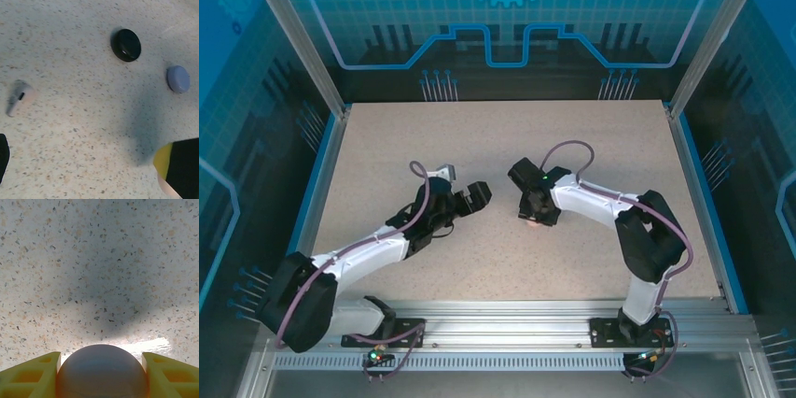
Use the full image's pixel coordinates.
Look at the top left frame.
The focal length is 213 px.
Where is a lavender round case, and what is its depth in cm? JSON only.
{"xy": [177, 79], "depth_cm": 35.6}
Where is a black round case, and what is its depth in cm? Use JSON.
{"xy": [126, 44], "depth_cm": 29.4}
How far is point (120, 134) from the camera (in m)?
0.268
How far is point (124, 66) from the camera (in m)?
0.309
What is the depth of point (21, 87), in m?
0.206
